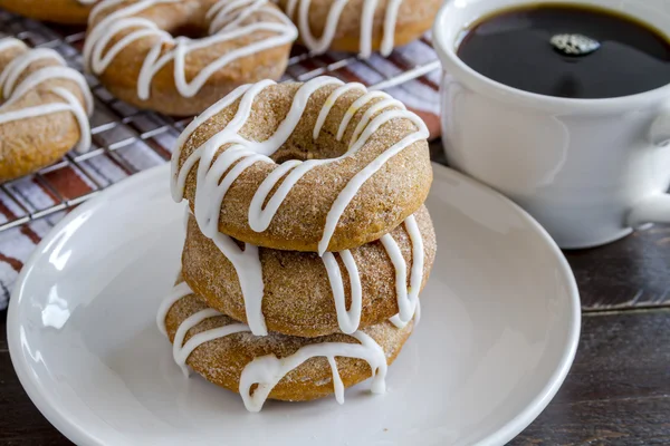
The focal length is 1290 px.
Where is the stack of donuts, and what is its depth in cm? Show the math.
Location: (298, 238)
Endpoints: (258, 408), (328, 77)
Size in the image = sqrt((328 - 258)**2 + (408 - 77)**2) = 338 px
True size ~ 10.5 cm
Distance = focal length * true size / size in the image = 1290 * 10.5 / 338 = 40.1 cm
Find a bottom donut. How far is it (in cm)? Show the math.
Location: (275, 355)
Endpoints: (161, 330), (384, 370)
Size in the image = sqrt((384 - 161)**2 + (370 - 330)**2) = 227 px
True size ~ 7.3 cm
Distance = focal length * true size / size in the image = 1290 * 7.3 / 227 = 41.5 cm
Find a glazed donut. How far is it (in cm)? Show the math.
Location: (304, 166)
Endpoints: (172, 168), (429, 162)
Size in the image = sqrt((429 - 172)**2 + (168 - 162)**2) = 257 px
True size ~ 7.7 cm
Distance = focal length * true size / size in the image = 1290 * 7.7 / 257 = 38.6 cm
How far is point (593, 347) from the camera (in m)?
0.453
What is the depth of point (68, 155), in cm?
54.6
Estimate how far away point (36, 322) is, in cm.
42.9
